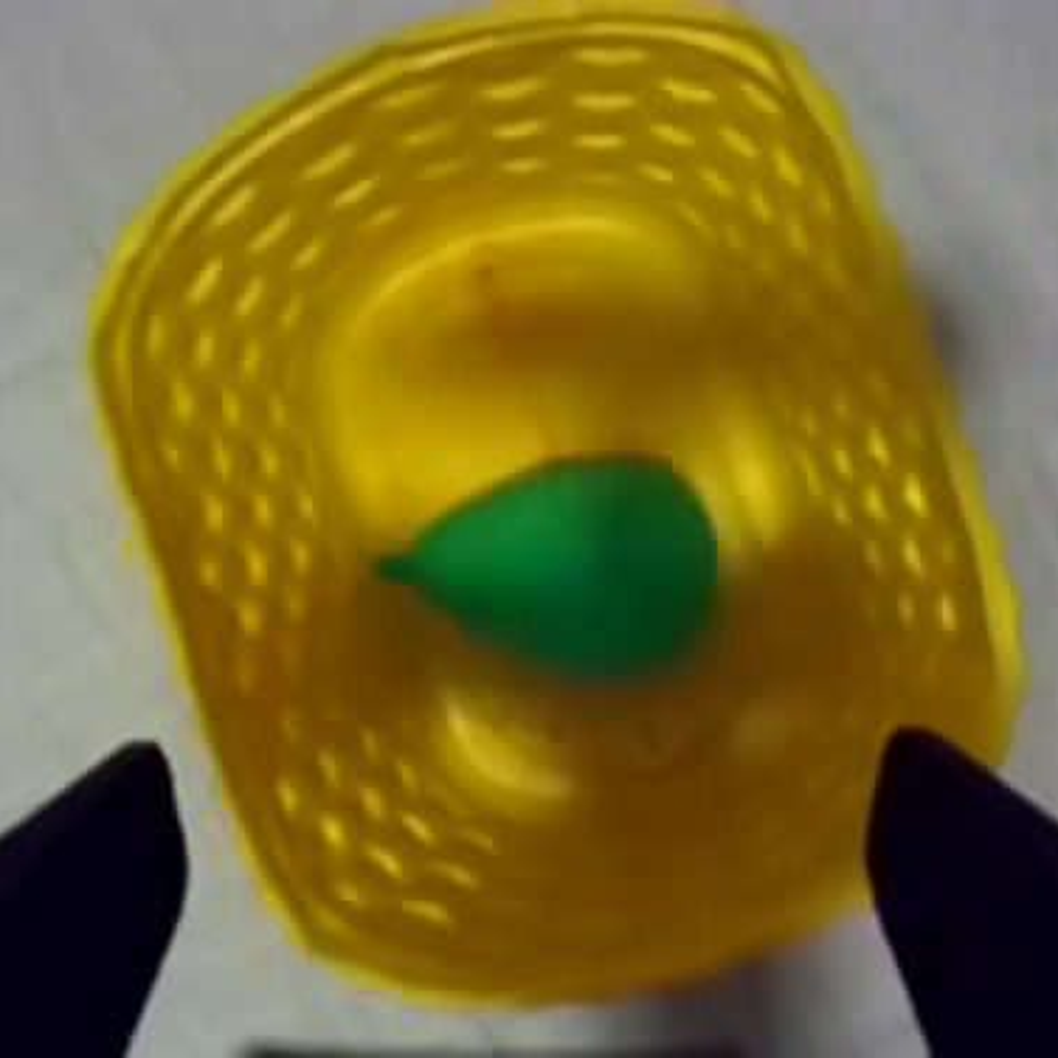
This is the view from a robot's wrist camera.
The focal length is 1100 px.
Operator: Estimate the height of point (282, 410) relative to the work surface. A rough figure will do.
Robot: 1 in
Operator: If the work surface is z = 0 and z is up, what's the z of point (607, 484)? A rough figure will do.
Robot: 2 in
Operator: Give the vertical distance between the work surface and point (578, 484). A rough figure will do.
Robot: 2 in
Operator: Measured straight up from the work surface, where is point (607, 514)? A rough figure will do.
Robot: 2 in
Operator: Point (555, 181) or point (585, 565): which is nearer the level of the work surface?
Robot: point (555, 181)
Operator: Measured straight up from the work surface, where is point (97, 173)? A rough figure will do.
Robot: 0 in
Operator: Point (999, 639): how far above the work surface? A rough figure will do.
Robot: 4 in
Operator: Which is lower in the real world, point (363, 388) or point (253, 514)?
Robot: point (363, 388)
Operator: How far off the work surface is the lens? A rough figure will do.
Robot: 13 in
